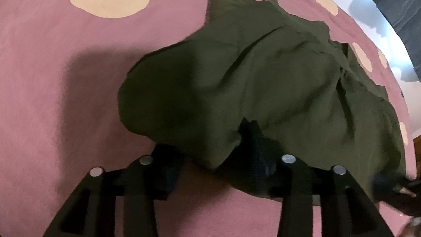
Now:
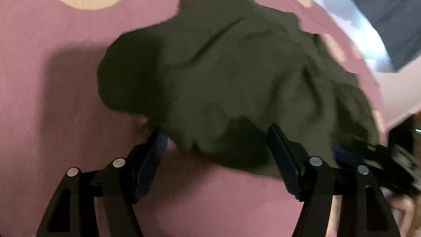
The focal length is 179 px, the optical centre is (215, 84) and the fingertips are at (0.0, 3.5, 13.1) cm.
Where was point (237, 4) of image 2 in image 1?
[268, 14]
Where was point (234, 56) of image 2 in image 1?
[268, 69]
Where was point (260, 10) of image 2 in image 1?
[291, 21]
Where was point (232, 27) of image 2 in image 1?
[264, 39]
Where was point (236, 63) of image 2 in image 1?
[270, 77]
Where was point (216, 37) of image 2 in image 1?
[248, 48]
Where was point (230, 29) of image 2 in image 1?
[262, 42]
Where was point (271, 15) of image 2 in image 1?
[301, 25]
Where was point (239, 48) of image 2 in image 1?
[271, 62]
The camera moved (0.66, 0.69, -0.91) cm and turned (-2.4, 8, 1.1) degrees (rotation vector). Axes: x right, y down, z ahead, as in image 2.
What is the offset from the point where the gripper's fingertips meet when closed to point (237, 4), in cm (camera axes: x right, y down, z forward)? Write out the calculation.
In image 1: (268, 14)
Lens distortion: small
With the camera's turn undone = (268, 14) rotated by (2.4, -8, -1.1) degrees = (241, 7)
Shift in x = 241 - 237 = 4 px, too small to triangulate
Depth by eye: about 21.3 cm
Right of the camera: about 2.8 cm
Down from the camera: about -10.3 cm
From the fingertips = (right, down, depth) - fingertips = (2.8, -10.3, 21.3) - (0.0, 3.5, 13.1) = (2.8, -13.8, 8.2) cm
Between the fingers? no
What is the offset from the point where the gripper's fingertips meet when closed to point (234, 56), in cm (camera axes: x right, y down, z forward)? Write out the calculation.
In image 1: (268, 69)
Lens distortion: small
With the camera's turn undone = (268, 69) rotated by (2.4, -8, -1.1) degrees = (242, 61)
Shift in x = 242 - 234 = 8 px, too small to triangulate
Depth by eye: about 16.9 cm
Right of the camera = (x - centre x) * depth / focal length = (234 - 215) * 16.9 / 179 = 1.8 cm
Down from the camera = (y - centre y) * depth / focal length = (56 - 84) * 16.9 / 179 = -2.6 cm
From the fingertips = (right, down, depth) - fingertips = (1.8, -2.6, 16.9) - (0.0, 3.5, 13.1) = (1.8, -6.1, 3.8) cm
Between the fingers? no
